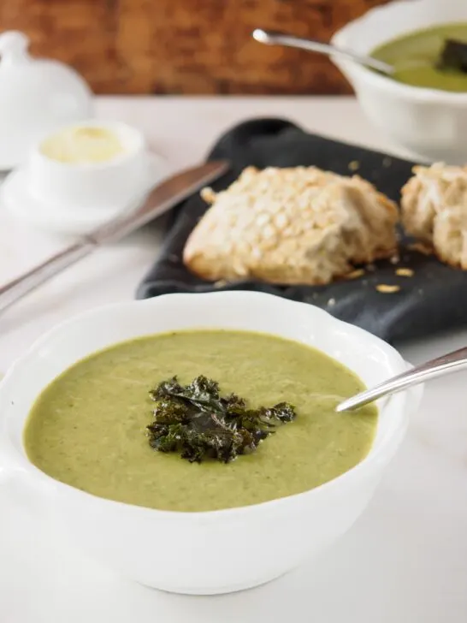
For the butter versus the crispy kale garnish at x=209, y=422, the deeper object is the butter.
The actual distance between the crispy kale garnish at x=209, y=422 and the butter at x=82, y=145 is close to 29.8 cm.
Physically, the oat-topped scone at x=291, y=227 is about 10.1 cm in length.
Straight-line distance, the oat-topped scone at x=291, y=227 to the silver spoon at x=319, y=49: 14.3 cm.
The true length of the butter, not its pixel size, is 4.5 cm.
